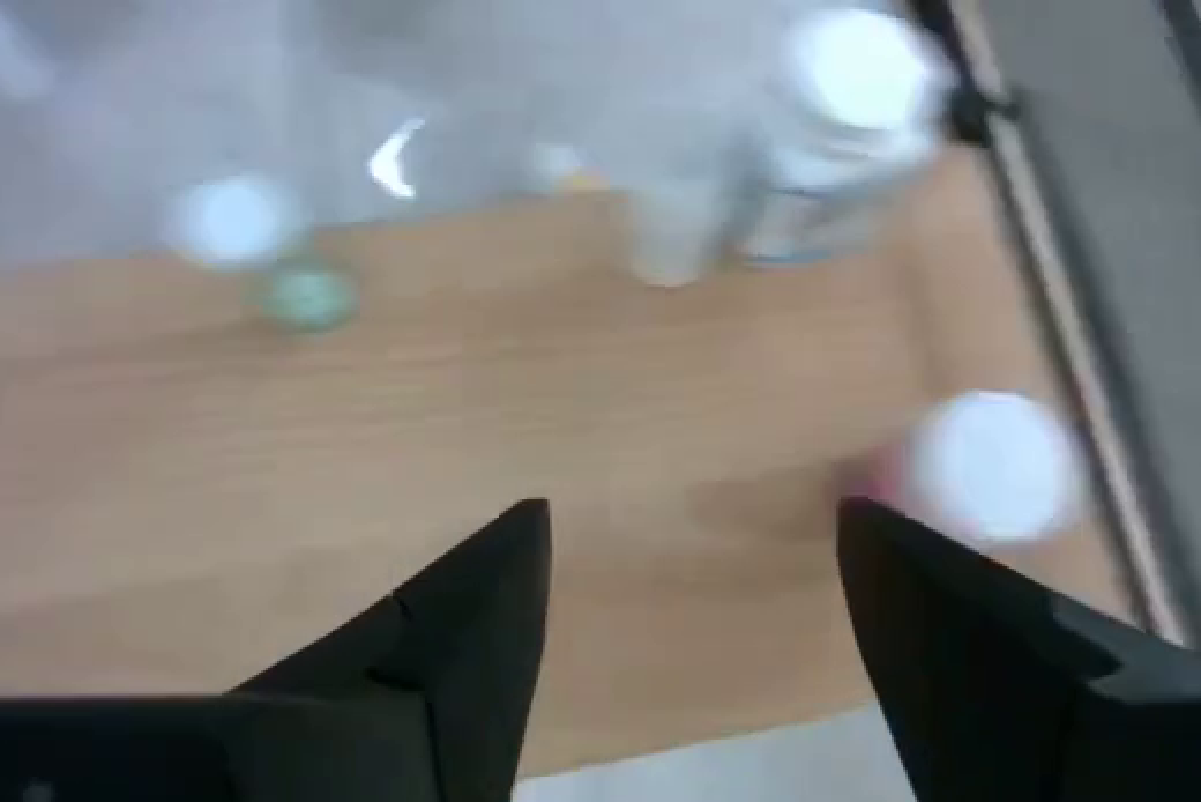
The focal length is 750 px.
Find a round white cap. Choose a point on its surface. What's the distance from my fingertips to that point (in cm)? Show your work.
Where the fingertips would meet: pixel (715, 538), depth: about 10.9 cm
Round white cap: pixel (994, 454), depth: about 17.3 cm
Forward = object depth - fingertip depth = 17.3 - 10.9 = 6.4 cm
Right of the fingertips: about 7.1 cm
Down from the fingertips: about -0.8 cm
Straight-line distance = sqrt(forward^2 + right^2 + down^2) = sqrt(6.4^2 + 7.1^2 + (-0.8)^2) = 9.6 cm
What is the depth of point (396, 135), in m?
0.44
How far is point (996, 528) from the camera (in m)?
0.17
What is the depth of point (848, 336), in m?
0.27
